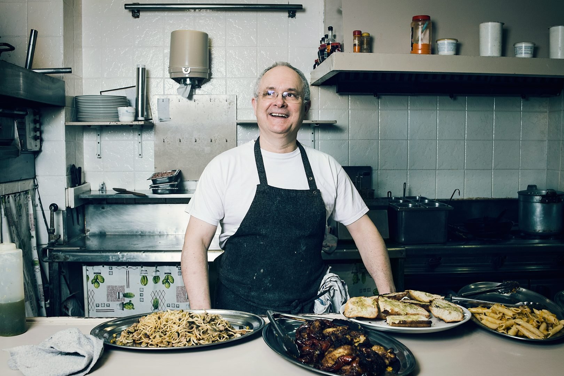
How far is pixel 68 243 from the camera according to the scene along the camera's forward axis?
3.18m

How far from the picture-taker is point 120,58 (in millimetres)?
3570

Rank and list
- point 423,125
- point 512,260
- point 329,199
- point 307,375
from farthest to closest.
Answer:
point 423,125, point 512,260, point 329,199, point 307,375

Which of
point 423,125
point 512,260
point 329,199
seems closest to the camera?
point 329,199

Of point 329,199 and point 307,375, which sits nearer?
point 307,375

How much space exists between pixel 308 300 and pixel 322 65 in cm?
174

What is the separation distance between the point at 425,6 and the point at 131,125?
2244 millimetres

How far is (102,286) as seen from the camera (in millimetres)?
3061

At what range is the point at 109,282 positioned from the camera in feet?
10.0

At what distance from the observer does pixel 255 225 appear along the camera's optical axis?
196 centimetres

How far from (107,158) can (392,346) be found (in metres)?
2.98

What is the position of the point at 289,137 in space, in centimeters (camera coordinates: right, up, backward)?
(3, 22, -204)

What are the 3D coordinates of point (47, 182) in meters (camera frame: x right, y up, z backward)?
(-1.62, 0.04, -3.24)

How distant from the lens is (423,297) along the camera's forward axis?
1440mm

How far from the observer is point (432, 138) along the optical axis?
3756 mm

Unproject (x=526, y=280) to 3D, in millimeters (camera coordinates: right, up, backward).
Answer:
(1679, -636, -3207)

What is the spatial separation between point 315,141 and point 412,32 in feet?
3.47

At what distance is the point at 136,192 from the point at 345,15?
190 centimetres

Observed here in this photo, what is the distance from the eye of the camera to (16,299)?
133cm

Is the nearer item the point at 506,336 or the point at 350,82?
the point at 506,336

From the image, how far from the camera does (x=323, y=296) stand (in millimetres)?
1990

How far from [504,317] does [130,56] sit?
3.17m
